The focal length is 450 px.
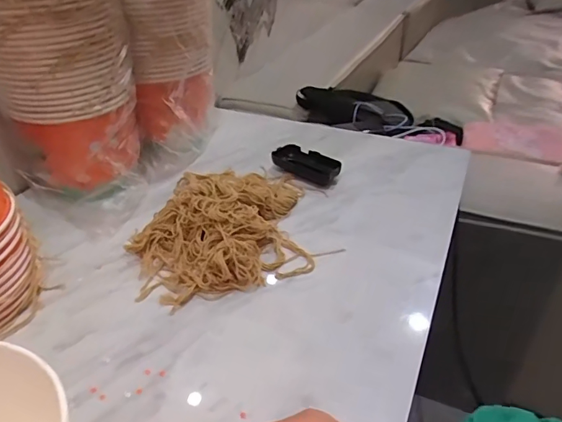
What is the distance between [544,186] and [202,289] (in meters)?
0.662

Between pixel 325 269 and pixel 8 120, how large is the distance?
0.446 metres

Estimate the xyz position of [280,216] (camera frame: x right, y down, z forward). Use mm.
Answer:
(0, 8, 603)

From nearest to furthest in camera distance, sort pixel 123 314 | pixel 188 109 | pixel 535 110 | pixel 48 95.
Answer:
pixel 123 314 < pixel 48 95 < pixel 188 109 < pixel 535 110

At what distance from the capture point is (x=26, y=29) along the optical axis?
49.6cm

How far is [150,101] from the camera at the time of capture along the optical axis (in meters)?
0.679

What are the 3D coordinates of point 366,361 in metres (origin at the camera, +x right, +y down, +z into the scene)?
(0.080, 0.142, 0.425)

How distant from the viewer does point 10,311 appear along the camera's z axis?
45.6 cm

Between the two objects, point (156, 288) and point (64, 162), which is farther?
point (64, 162)

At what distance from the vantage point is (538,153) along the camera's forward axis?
1.065 metres

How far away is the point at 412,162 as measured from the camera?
0.713 metres

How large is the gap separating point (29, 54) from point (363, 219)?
1.462ft

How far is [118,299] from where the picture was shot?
0.490 m

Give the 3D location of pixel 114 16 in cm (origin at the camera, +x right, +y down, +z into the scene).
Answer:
(-20.8, -24.3, 56.2)

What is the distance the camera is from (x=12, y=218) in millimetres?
474

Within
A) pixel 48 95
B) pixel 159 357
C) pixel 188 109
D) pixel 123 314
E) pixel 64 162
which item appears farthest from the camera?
pixel 188 109

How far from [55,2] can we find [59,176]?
0.740 feet

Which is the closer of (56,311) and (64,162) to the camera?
(56,311)

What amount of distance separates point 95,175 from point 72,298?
18.5 cm

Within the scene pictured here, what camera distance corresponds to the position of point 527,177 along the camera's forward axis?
2.737 ft

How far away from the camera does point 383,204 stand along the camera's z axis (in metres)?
0.624

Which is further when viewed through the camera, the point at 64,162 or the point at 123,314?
the point at 64,162

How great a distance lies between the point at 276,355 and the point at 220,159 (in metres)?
0.394
